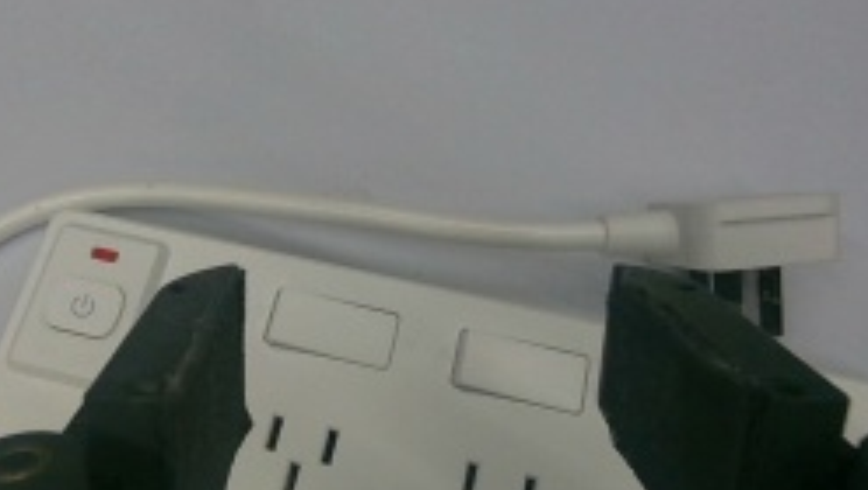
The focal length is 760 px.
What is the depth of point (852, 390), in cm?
16.7
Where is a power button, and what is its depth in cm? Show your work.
Location: (85, 302)
Opposite edges: (46, 298), (117, 316)
Apparent size = √((117 - 46)² + (316 - 298)²) = 73 px
Actual size ≈ 1.8 cm
Depth = focal length · actual size / apparent size = 760 · 1.8 / 73 = 18.7 cm
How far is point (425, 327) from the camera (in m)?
0.18
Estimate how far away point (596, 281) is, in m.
0.21
